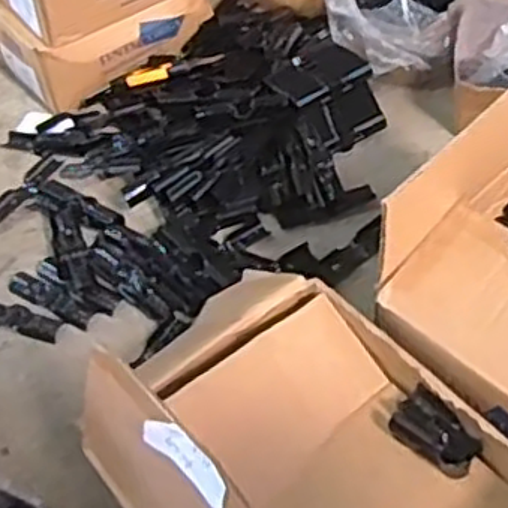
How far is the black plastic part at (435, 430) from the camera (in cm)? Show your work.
Endpoints: (398, 401), (472, 463)
Physical size ≈ 9.1 cm
Size in pixels = sqrt((472 - 398)^2 + (463 - 401)^2) = 97 px
Focal length ≈ 890 px
Distance from the camera = focal length * physical size / size in pixels = 890 * 9.1 / 97 = 83.5 cm
